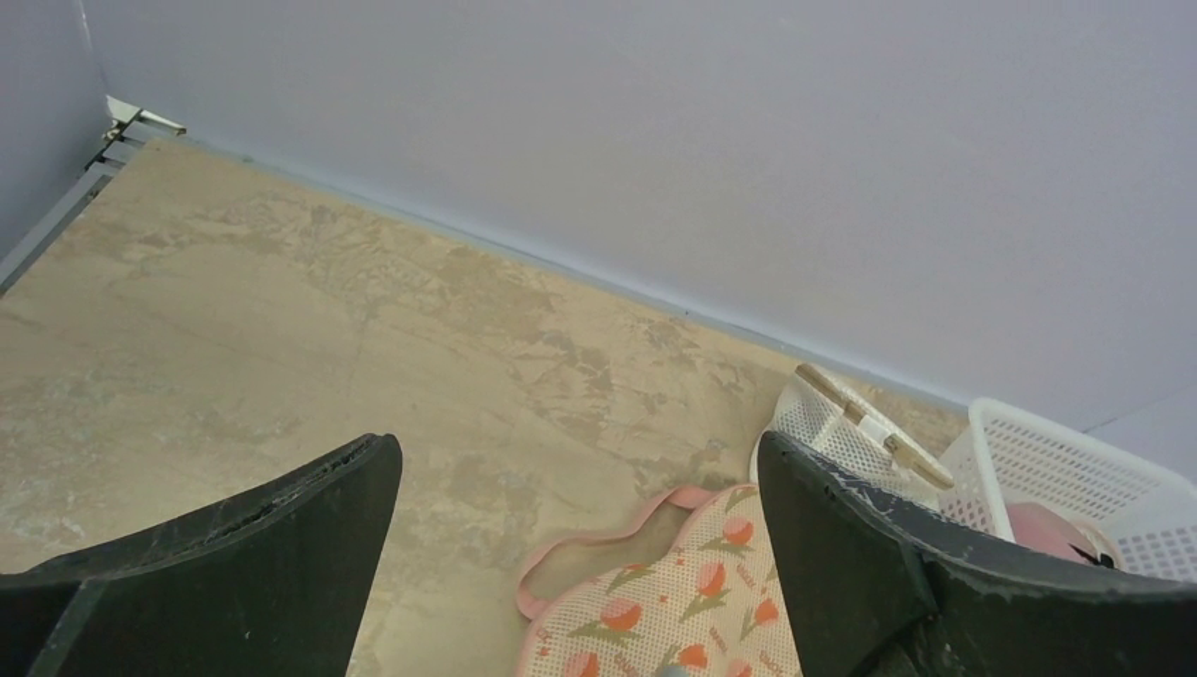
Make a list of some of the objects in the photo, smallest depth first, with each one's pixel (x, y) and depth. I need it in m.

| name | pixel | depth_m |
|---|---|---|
| pink pouch | [714, 605] | 0.430 |
| white plastic basket | [817, 409] | 0.515 |
| pink pouch | [1035, 526] | 0.590 |
| white plastic basket | [1007, 453] | 0.648 |

